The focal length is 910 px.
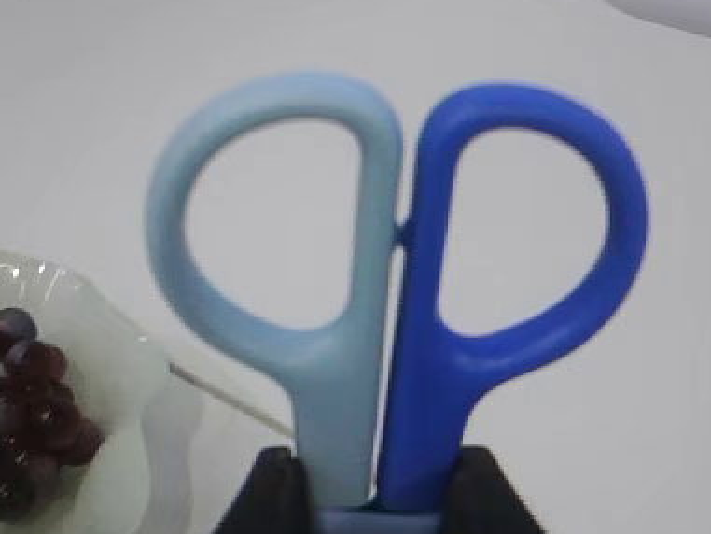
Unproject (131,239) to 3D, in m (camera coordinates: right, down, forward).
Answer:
(-0.127, -0.015, 0.525)

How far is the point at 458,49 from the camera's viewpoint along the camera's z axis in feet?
2.462

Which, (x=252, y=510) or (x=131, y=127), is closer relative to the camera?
(x=252, y=510)

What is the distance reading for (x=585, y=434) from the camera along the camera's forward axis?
41.7 centimetres

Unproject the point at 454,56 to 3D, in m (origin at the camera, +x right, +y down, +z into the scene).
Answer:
(0.080, -0.169, 0.740)

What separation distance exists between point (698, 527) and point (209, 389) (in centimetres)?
22.4

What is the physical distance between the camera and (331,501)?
115 mm

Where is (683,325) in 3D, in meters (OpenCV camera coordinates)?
(0.174, 0.031, 0.482)

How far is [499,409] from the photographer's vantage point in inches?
16.83

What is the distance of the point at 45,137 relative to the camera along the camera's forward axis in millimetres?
614

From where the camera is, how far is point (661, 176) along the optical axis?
1.980 feet

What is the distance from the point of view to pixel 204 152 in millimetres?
96

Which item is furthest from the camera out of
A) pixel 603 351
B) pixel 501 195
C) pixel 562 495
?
pixel 501 195

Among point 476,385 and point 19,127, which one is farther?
point 19,127

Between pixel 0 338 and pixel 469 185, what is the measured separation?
31.6cm

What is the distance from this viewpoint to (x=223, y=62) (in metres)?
0.715

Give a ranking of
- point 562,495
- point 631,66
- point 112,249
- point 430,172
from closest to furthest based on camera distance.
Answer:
point 430,172, point 562,495, point 112,249, point 631,66

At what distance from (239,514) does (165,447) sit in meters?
0.318

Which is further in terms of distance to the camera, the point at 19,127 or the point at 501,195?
the point at 19,127

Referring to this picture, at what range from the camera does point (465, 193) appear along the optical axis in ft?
1.897

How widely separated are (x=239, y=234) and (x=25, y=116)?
20.5 cm

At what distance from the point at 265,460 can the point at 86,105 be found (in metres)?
0.585

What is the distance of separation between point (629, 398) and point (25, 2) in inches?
24.39
